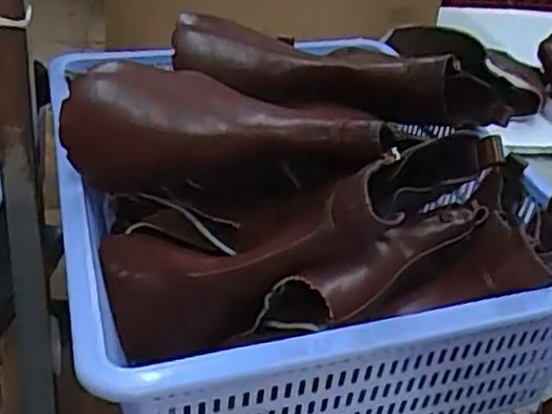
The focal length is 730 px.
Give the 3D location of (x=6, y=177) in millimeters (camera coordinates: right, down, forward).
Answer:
(-226, -25, 619)

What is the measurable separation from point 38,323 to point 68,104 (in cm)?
28.2

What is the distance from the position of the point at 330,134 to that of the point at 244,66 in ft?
0.451

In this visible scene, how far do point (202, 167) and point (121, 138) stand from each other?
0.069 metres

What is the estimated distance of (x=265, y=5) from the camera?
1.157 m

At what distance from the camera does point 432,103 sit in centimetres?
61.7

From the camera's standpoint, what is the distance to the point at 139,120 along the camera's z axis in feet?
1.709

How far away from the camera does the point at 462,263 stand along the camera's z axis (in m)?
0.503

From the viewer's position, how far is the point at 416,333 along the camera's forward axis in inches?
16.86

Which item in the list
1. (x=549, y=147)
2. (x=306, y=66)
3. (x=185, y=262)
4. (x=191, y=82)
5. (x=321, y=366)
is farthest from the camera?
(x=549, y=147)

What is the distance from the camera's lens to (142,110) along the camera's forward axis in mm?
517

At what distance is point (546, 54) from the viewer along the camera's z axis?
1.058m

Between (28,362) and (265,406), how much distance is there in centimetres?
39.5

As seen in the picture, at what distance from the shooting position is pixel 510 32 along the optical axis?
1394 millimetres

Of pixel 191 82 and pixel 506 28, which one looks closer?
pixel 191 82

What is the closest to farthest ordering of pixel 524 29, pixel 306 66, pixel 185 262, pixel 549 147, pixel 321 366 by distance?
1. pixel 321 366
2. pixel 185 262
3. pixel 306 66
4. pixel 549 147
5. pixel 524 29

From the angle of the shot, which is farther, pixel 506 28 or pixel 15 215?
pixel 506 28

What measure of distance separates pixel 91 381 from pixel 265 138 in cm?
22.0

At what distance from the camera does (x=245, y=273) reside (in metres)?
0.472

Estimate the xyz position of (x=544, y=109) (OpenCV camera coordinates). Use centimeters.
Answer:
(37.4, -13.6, 99.7)

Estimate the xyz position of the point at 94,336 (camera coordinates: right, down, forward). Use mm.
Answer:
(-101, 72, 413)

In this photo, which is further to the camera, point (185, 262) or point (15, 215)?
point (15, 215)

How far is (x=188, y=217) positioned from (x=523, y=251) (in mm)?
269
